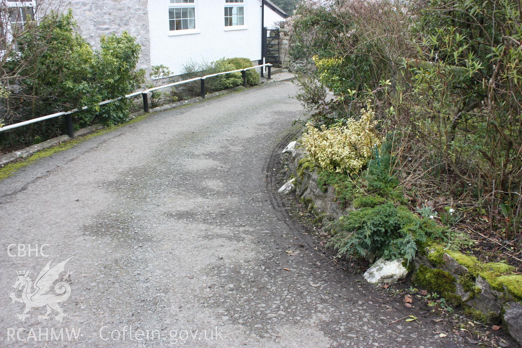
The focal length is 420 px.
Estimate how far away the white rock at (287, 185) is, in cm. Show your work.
Edges: (278, 192), (295, 178)
Actual size ≈ 35.8 cm
Size in the image = √((295 - 278)² + (192 - 178)²) = 22 px
Depth = focal length · actual size / size in the image = 420 · 35.8 / 22 = 683.5 cm
